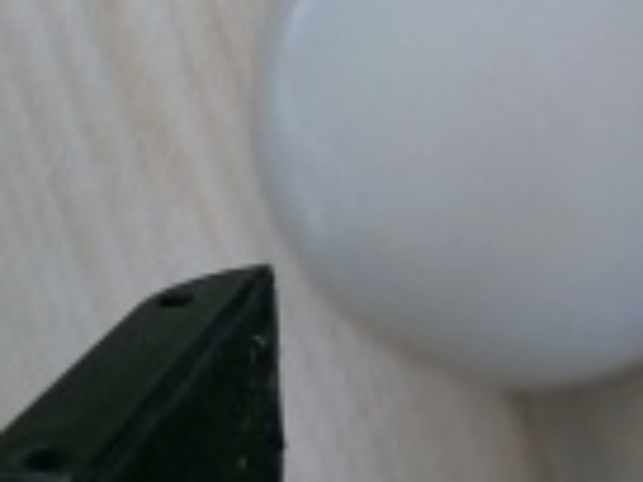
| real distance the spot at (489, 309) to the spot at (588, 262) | 1.3 cm |
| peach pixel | not in the image |
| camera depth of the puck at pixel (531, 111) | 11.5 cm |
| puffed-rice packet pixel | no puffed-rice packet visible |
